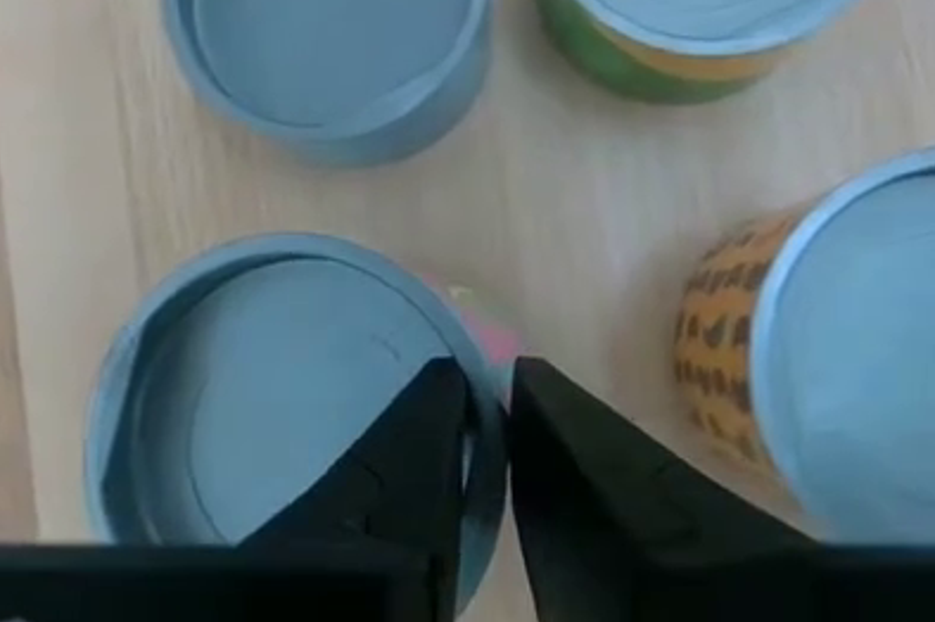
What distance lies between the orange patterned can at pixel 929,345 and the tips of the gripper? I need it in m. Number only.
0.064
